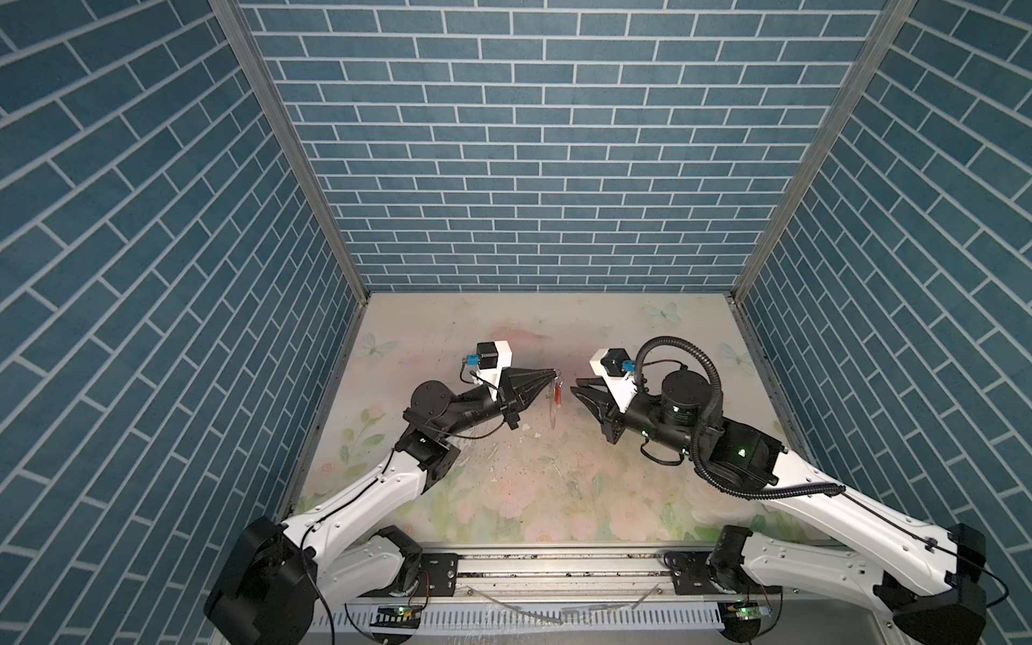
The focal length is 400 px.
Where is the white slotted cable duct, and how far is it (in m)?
(646, 615), 0.715 m
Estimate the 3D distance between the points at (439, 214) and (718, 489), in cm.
90.0
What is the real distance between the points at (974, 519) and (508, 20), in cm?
112.7
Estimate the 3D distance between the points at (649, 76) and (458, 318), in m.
0.769
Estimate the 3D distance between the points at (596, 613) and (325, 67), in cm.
116.7
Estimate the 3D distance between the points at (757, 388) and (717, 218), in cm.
46.5
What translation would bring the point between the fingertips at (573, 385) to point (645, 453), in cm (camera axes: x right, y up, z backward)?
9.7, -8.8, 7.7
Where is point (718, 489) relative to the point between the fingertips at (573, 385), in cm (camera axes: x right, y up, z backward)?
15.9, -10.0, 17.6
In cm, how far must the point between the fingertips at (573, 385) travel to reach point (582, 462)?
32.1
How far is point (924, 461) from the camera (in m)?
0.681
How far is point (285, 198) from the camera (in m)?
0.897
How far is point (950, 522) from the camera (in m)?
0.636
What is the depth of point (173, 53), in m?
0.612
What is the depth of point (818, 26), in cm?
74.6
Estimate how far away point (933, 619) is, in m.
0.417
